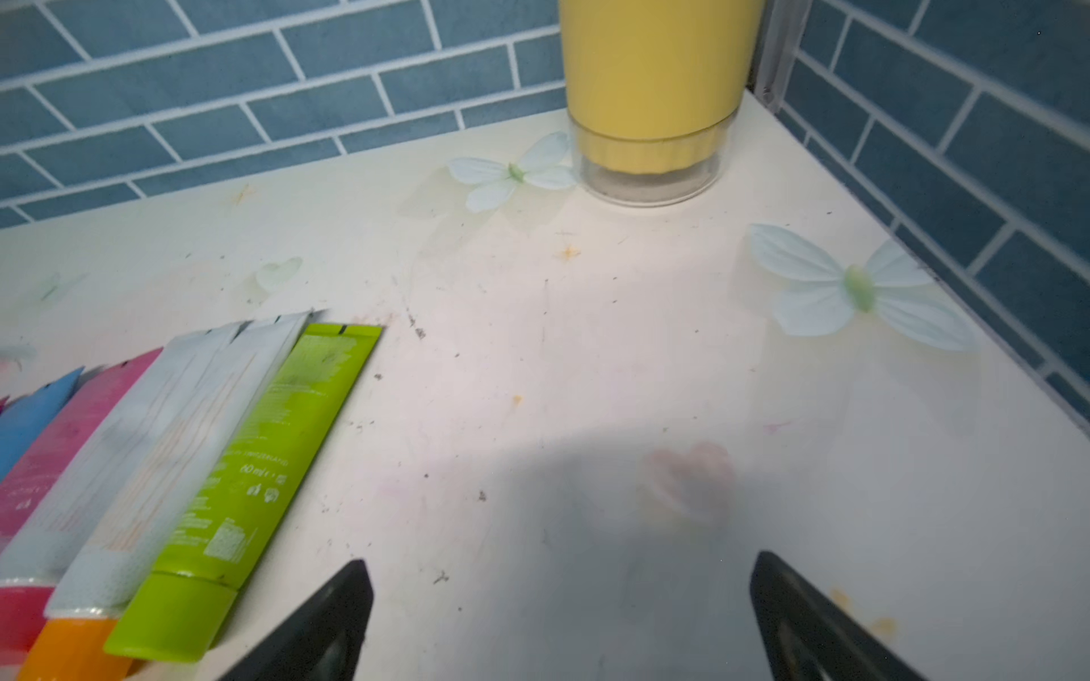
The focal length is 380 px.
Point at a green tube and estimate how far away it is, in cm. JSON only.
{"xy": [284, 459], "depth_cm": 17.2}
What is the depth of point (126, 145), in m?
0.37
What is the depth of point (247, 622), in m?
0.15
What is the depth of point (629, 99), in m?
0.21
